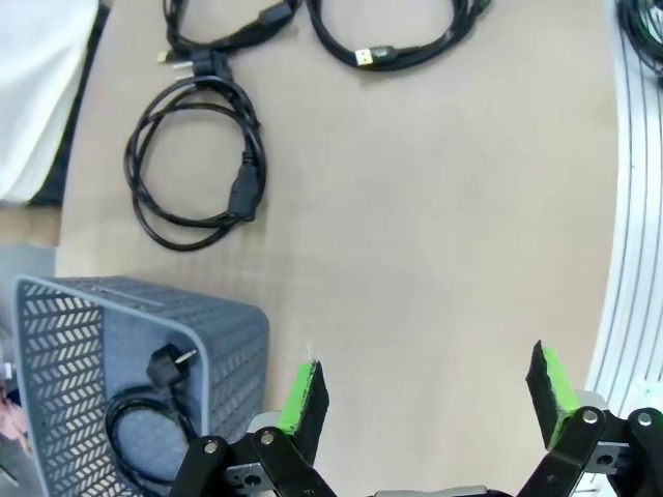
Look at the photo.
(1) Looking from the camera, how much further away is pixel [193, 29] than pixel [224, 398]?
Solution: 10.6 cm
